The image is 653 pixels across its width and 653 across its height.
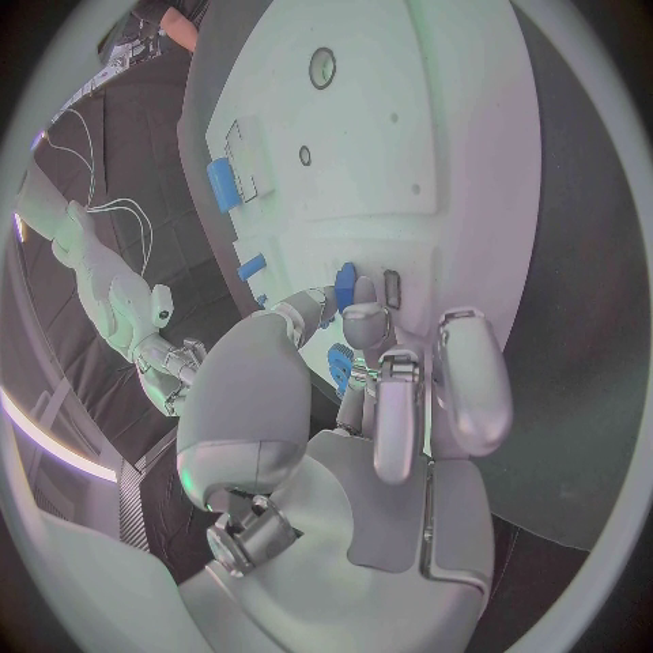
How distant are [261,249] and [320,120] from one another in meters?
0.163

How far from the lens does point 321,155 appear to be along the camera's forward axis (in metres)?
0.104

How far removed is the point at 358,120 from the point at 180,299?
1.097 m

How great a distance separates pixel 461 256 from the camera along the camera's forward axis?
0.082 meters

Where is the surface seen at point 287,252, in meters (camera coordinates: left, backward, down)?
(0.048, -0.203, -0.069)

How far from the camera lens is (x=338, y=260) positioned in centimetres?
14.9

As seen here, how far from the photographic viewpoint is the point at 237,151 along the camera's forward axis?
147 millimetres

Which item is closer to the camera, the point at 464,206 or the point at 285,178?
the point at 464,206

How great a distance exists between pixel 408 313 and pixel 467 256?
1.96 inches

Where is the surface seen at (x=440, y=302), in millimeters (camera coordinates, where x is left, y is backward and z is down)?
(-70, -105, -13)

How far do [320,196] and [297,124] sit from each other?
0.160 ft

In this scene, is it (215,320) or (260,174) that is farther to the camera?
(215,320)

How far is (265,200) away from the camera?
186mm

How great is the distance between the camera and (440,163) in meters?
0.065

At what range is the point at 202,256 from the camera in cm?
85.1

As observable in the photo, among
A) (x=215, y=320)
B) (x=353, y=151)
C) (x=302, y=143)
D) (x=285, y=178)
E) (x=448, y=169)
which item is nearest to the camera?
(x=448, y=169)

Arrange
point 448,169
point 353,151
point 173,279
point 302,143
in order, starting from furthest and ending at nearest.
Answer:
point 173,279 > point 302,143 > point 353,151 > point 448,169

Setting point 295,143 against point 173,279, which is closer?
point 295,143

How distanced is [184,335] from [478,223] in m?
1.198

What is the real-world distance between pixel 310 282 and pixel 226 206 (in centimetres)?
15.4

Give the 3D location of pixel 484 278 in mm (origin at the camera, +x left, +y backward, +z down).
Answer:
(-82, -77, -21)

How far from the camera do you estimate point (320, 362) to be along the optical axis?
1.020ft

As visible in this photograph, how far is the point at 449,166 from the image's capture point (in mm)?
64
